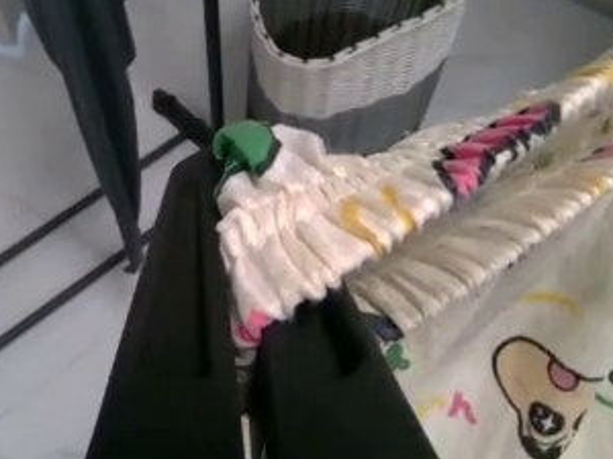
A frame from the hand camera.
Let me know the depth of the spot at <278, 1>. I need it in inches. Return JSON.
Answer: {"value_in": 51.2}
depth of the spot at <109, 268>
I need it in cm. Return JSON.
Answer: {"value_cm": 115.3}
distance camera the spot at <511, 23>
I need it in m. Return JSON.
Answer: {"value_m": 1.606}
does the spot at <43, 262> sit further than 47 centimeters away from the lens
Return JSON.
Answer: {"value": true}
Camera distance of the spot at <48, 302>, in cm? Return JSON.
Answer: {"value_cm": 110.2}
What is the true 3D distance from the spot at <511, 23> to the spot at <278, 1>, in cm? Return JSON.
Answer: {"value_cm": 59.6}
